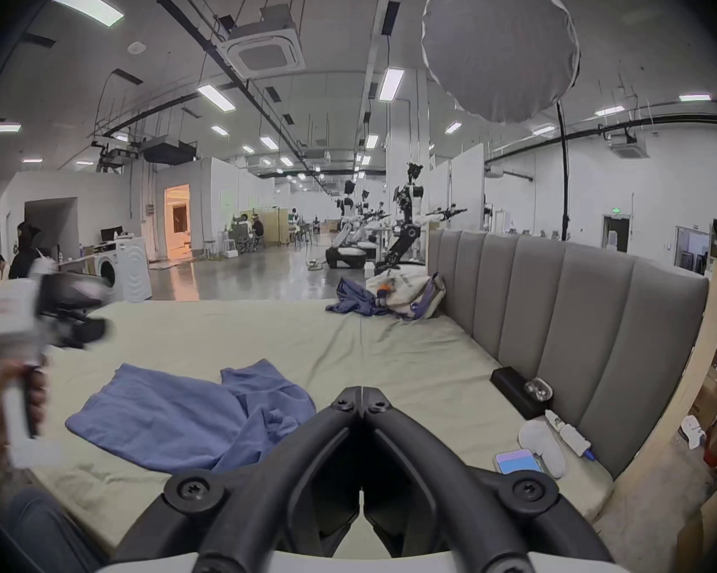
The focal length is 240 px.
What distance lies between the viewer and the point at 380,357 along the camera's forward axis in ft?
2.19

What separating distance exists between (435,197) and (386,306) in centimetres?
333.8

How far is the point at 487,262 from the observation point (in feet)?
2.17

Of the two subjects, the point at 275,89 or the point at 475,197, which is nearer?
the point at 475,197

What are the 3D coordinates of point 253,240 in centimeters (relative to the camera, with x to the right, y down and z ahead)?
(-305.7, -133.8, 661.0)

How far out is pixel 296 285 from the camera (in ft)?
11.10

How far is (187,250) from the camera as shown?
6.45m

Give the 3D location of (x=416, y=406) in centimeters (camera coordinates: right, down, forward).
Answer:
(12.2, 25.2, 46.4)

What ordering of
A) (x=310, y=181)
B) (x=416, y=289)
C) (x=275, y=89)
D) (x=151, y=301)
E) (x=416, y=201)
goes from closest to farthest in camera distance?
(x=416, y=289), (x=151, y=301), (x=416, y=201), (x=275, y=89), (x=310, y=181)

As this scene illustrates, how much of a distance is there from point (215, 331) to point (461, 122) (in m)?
8.65

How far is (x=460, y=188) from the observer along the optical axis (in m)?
2.83

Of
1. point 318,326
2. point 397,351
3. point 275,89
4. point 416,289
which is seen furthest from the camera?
point 275,89

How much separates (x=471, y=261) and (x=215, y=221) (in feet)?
24.17

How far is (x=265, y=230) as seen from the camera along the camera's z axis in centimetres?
708.5

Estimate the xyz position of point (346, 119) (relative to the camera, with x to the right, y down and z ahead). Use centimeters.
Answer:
(-40.4, -553.0, 684.8)

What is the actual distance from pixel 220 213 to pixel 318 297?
559.7 cm

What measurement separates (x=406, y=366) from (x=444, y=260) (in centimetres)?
52.3

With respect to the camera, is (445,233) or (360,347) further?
(445,233)

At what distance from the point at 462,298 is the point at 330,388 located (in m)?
0.56

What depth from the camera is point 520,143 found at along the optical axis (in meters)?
6.18

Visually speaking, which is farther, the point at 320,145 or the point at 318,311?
the point at 320,145

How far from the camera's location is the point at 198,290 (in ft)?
10.19

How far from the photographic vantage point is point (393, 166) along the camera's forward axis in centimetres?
575.3
